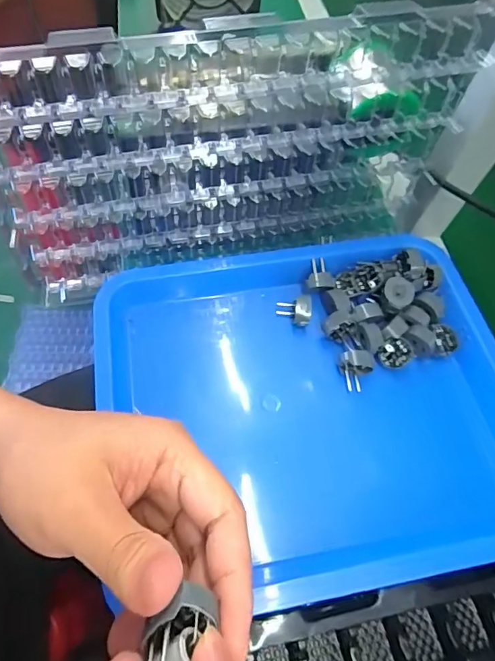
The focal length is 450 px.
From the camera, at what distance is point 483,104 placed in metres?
0.339

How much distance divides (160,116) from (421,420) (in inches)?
12.35

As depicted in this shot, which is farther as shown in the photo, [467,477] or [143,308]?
[143,308]

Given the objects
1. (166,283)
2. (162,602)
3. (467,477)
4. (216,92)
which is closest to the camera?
(162,602)

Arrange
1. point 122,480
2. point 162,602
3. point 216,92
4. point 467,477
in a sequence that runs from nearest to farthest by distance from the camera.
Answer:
point 162,602 < point 122,480 < point 216,92 < point 467,477

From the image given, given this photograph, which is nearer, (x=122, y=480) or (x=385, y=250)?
(x=122, y=480)

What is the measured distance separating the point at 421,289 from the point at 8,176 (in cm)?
35.9

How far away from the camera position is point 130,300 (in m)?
0.409

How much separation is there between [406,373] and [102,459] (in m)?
0.285

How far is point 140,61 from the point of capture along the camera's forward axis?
253 mm

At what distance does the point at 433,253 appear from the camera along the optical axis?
0.432 m

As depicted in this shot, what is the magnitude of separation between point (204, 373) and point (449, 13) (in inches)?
13.52

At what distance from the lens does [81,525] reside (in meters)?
0.182

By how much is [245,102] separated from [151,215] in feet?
0.404

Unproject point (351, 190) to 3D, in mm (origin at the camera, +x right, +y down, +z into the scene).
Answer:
(93, -127, 397)

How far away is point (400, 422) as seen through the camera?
39.6 cm

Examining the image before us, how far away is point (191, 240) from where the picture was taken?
1.295 ft

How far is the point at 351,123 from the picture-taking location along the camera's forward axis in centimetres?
33.1

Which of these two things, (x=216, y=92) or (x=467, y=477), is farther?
(x=467, y=477)

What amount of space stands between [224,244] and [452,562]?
0.289m

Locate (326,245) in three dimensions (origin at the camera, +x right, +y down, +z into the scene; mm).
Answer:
(75, -84, 431)

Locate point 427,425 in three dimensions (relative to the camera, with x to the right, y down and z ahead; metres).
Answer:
(0.145, 0.073, 0.391)

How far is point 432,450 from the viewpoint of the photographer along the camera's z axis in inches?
15.13
